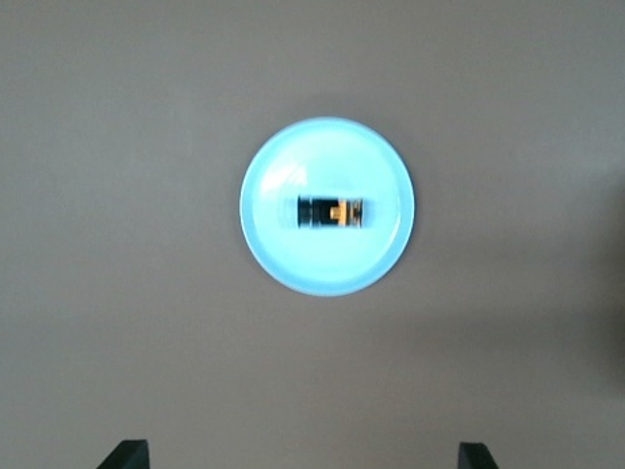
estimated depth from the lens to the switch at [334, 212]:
54.4 centimetres.
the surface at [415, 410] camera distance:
58.5 centimetres.
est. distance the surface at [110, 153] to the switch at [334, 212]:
26.1 centimetres.
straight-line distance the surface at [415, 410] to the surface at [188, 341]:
27.3 centimetres.
